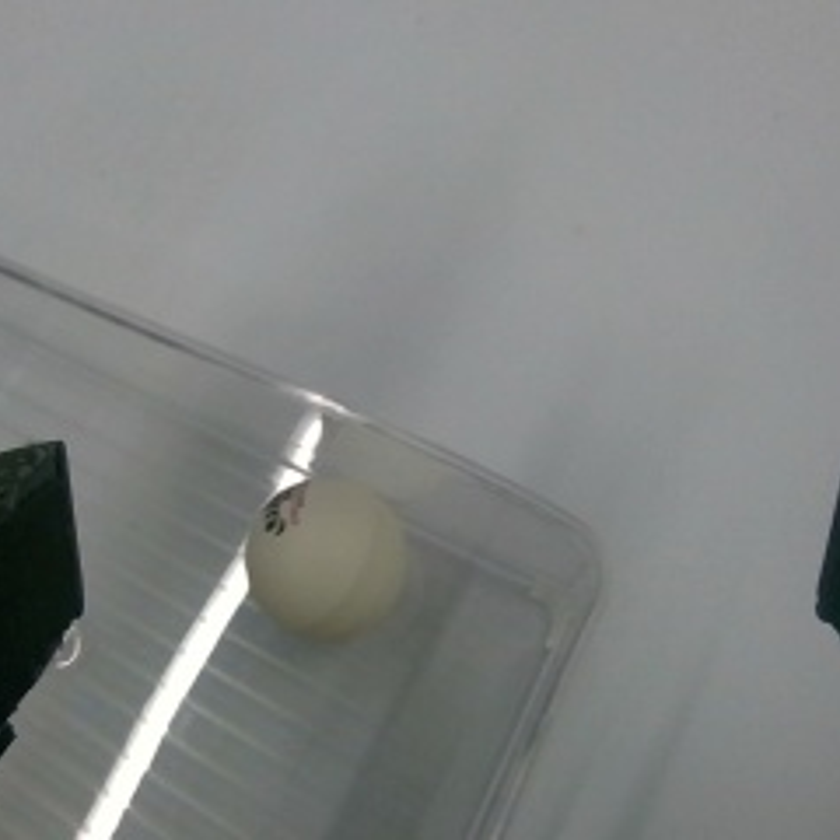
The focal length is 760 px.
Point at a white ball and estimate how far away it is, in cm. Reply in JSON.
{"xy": [327, 547], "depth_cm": 17.8}
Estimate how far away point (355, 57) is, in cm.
28.2
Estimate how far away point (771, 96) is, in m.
0.247
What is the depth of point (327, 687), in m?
0.212
